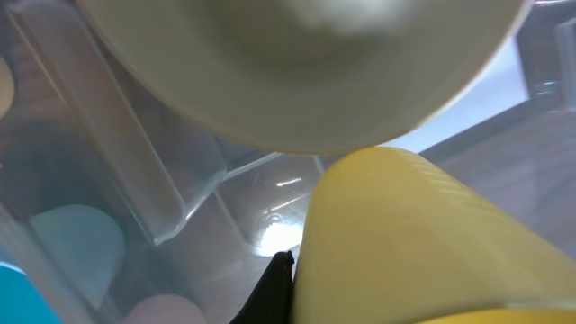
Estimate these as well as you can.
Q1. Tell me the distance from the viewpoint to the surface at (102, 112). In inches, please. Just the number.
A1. 7.3

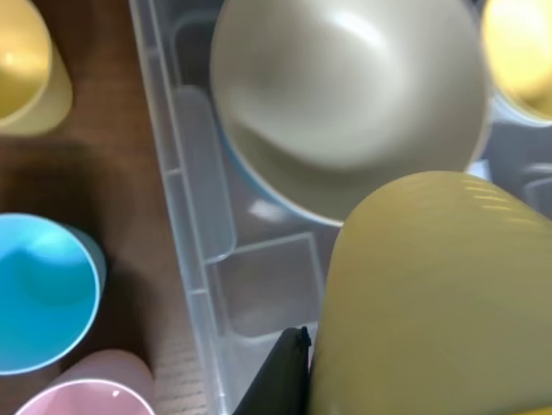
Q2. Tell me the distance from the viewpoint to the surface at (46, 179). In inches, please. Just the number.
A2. 11.7

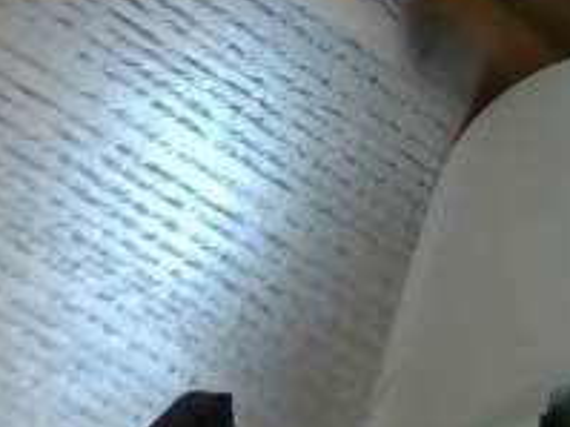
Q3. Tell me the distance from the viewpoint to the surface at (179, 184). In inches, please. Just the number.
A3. 6.2

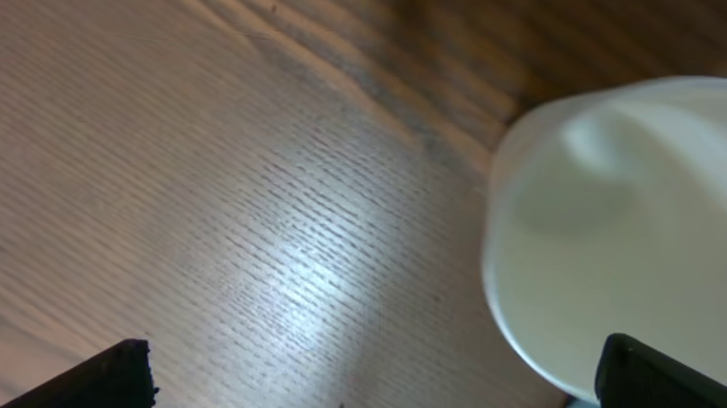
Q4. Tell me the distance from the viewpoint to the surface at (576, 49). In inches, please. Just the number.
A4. 6.6

